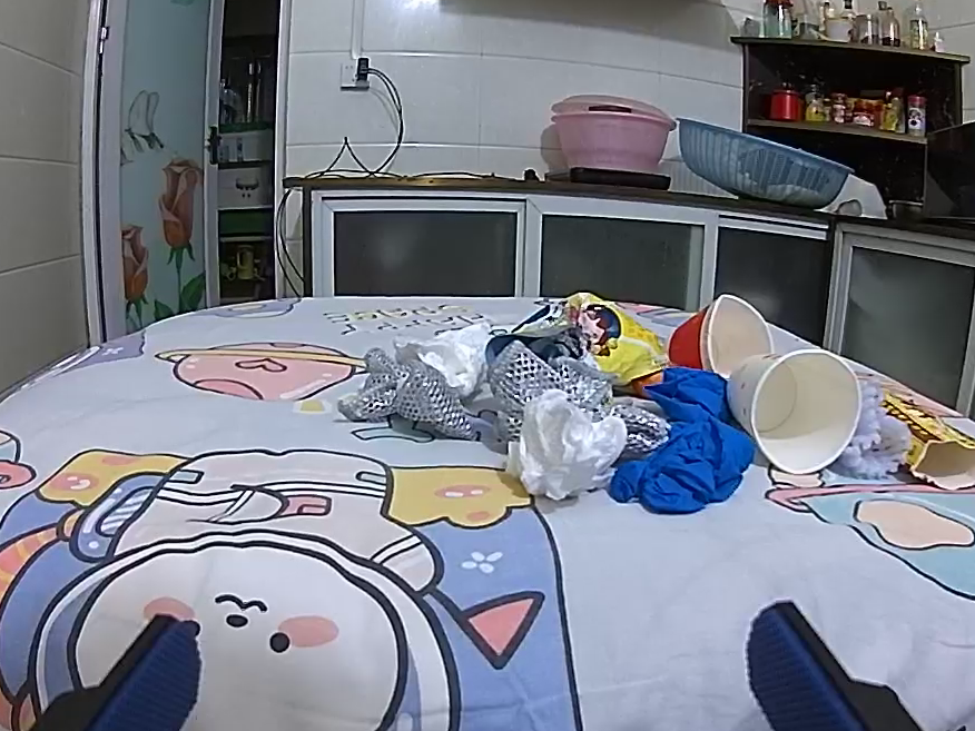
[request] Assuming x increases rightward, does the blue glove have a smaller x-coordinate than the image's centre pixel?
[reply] no
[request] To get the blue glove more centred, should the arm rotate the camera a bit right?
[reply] yes
